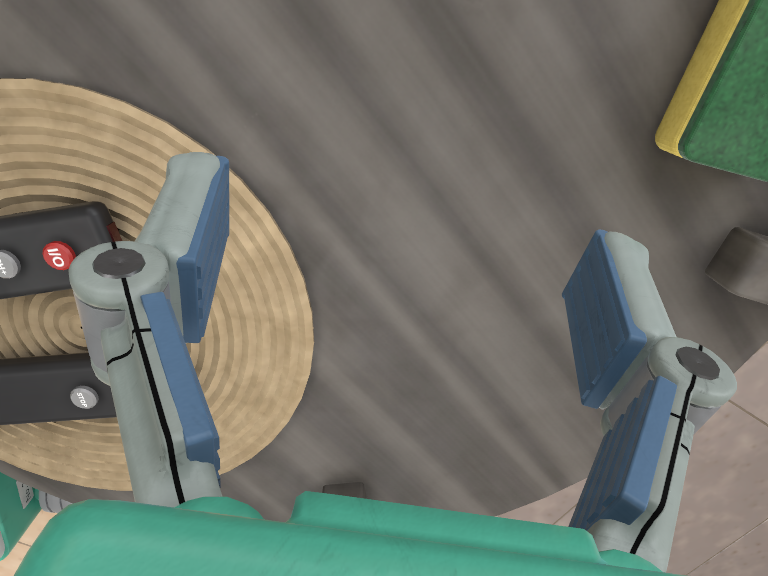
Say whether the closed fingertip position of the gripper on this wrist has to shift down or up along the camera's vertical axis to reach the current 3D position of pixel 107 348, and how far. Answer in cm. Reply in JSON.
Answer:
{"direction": "down", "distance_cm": 2.0}

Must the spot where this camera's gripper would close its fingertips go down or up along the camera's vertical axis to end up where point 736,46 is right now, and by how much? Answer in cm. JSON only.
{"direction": "up", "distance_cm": 9.5}

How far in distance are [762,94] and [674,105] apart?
36 mm

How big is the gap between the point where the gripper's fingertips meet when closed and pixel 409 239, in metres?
0.168

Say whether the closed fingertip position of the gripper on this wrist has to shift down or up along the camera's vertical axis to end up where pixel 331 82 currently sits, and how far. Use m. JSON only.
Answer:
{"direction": "up", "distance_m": 0.094}

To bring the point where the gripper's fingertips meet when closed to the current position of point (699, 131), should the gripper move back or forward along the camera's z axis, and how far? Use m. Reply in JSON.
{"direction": "forward", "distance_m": 0.108}

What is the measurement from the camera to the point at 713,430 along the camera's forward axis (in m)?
1.051

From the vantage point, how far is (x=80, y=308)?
8.2 cm

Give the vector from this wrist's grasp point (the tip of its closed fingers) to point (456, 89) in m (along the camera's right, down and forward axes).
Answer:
(0.031, -0.091, 0.130)

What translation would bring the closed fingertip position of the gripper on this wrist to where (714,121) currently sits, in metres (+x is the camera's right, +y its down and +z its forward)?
(0.147, -0.066, 0.106)

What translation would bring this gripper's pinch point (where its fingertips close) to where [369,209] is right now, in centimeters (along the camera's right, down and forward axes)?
(-1.4, -3.4, 15.9)

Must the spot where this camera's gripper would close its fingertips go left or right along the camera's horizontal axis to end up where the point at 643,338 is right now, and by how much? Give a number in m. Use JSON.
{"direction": "right", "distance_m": 0.044}

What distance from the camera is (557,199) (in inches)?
11.11

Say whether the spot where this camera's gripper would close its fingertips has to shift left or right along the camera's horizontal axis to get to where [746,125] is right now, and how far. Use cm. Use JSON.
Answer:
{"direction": "right", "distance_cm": 16.2}

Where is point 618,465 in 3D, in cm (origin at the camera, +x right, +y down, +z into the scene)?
(3.6, 2.7, 7.6)

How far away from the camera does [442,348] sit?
327 mm

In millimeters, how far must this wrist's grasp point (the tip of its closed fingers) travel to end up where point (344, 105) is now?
160

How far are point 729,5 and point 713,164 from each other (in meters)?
0.070

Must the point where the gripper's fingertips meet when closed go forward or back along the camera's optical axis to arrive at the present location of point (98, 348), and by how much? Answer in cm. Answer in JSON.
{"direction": "back", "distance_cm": 4.0}
